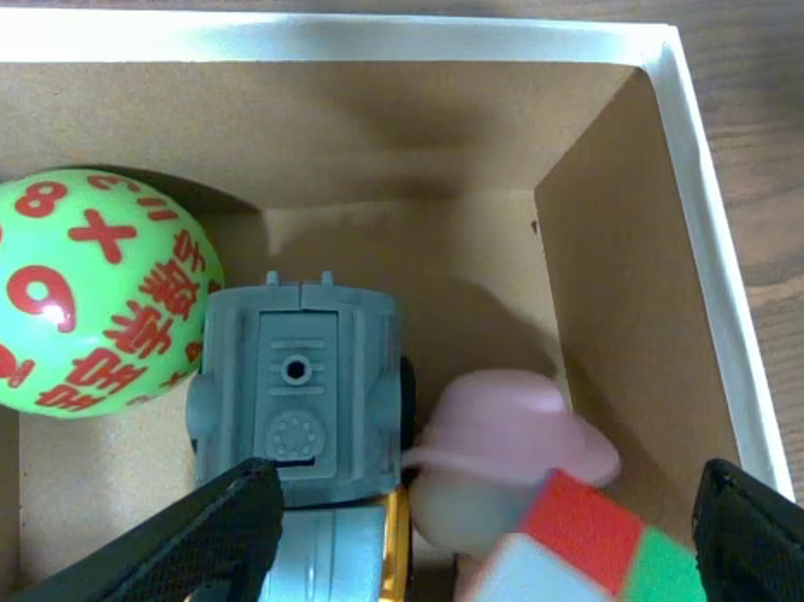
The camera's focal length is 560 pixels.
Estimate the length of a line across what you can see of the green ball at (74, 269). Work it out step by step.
Physical size ≈ 6.0 cm
Edge pixels: (74, 169), (74, 416)
Size in pixels = 416 - 169 = 247 px
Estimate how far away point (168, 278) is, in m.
0.14
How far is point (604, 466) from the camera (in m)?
0.16
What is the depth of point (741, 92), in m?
0.27
